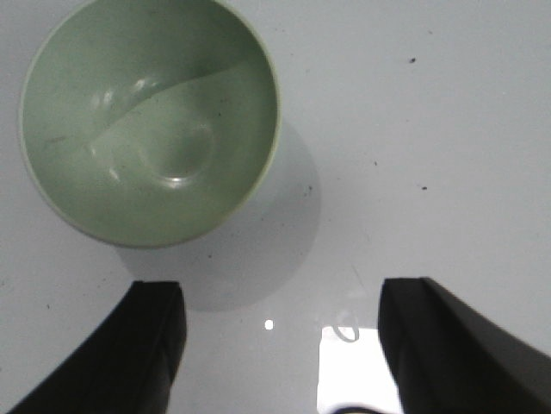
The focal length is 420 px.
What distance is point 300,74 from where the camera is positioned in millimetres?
277

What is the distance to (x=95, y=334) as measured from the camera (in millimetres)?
91

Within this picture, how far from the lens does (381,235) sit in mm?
264

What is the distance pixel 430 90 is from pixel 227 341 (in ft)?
0.67

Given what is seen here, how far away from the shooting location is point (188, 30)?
0.822 ft

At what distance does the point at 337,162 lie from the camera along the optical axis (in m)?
0.27

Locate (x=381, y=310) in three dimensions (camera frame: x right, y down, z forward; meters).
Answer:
(0.029, 0.030, 0.113)

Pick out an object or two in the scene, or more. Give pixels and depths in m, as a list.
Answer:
- green bowl (151, 120): 0.279 m

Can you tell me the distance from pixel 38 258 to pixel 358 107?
225 mm

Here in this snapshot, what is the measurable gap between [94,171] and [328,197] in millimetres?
146

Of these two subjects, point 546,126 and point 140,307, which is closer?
point 140,307

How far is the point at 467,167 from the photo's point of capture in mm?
266

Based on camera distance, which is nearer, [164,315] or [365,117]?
[164,315]

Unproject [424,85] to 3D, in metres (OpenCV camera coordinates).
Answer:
(0.097, -0.071, 0.273)

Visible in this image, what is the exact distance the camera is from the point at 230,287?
0.27 meters

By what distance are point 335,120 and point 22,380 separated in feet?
0.83

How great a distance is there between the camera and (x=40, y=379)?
0.861ft

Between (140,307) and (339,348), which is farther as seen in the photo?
(339,348)
